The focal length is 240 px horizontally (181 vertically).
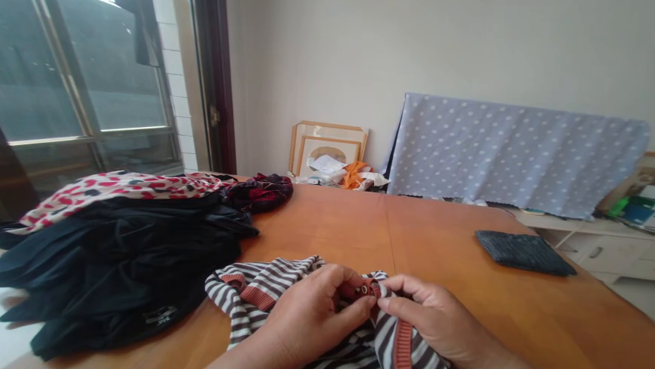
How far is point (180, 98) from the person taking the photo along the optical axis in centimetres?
139.6

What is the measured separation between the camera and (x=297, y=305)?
245mm

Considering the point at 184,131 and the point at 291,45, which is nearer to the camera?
the point at 291,45

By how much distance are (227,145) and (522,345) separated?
158.5cm

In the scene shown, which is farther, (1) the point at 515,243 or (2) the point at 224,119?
(2) the point at 224,119

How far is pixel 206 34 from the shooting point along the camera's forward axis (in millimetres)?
1138

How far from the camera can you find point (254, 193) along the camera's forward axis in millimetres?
677

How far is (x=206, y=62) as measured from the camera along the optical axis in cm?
120.8

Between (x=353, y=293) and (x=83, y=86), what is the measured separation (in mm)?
3014

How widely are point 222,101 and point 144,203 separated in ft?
3.616

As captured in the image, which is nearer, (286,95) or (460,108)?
(460,108)

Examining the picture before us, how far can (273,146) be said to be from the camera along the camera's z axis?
163.1 centimetres

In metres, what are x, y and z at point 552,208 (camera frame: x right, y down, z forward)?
(1.423, 0.207, 1.369)

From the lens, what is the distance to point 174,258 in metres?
0.386

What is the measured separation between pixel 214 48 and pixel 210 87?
8.59 inches

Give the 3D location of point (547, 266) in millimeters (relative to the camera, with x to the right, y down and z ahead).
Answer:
(468, 232, 461)

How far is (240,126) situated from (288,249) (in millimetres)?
1351

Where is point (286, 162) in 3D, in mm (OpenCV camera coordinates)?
(-269, -197, 1682)

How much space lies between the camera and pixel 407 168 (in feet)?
4.423

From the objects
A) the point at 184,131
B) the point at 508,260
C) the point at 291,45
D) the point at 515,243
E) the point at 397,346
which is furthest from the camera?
the point at 184,131

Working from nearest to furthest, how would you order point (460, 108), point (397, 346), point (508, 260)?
1. point (397, 346)
2. point (508, 260)
3. point (460, 108)

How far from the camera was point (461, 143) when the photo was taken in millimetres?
1263

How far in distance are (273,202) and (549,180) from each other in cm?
159.6
